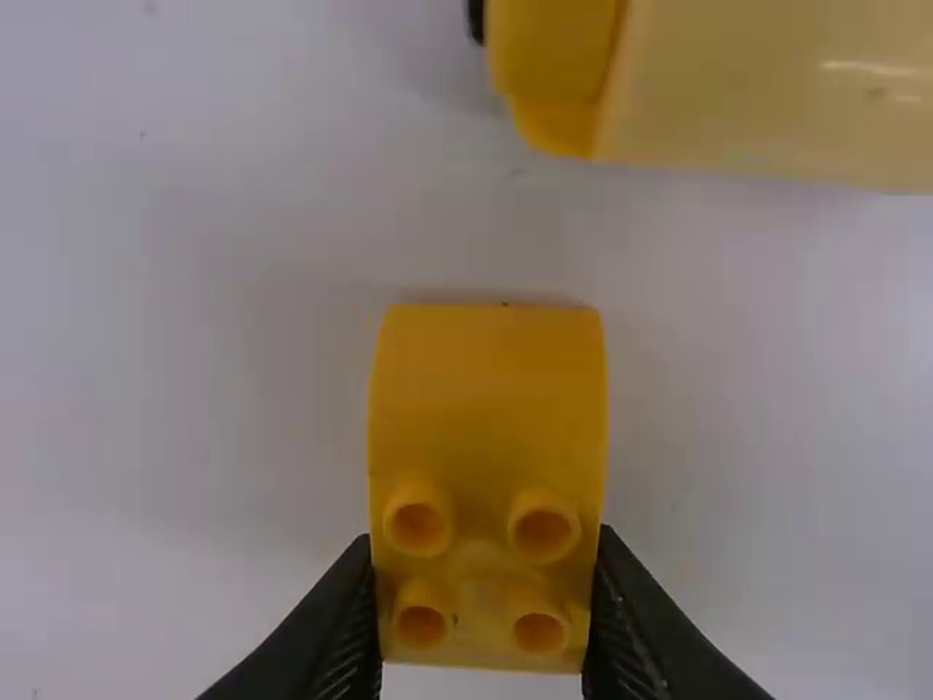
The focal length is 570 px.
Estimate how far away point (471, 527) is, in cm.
7.8
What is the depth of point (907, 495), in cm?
9.7
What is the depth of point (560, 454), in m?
0.074
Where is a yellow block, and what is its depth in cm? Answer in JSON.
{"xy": [487, 394], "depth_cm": 7.5}
